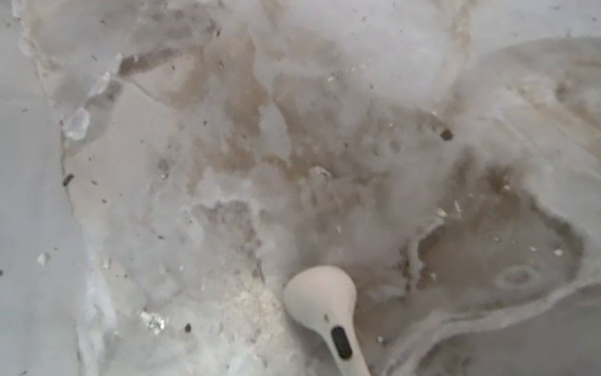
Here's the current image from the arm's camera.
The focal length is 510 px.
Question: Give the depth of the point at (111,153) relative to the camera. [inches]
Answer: 5.4 in

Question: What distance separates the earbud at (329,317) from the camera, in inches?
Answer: 4.6 in

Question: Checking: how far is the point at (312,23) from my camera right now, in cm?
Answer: 11.9 cm

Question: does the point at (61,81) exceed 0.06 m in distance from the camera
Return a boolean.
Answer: True

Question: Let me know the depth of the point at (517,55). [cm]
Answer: 11.0 cm

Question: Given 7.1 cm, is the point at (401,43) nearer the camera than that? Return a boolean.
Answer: False

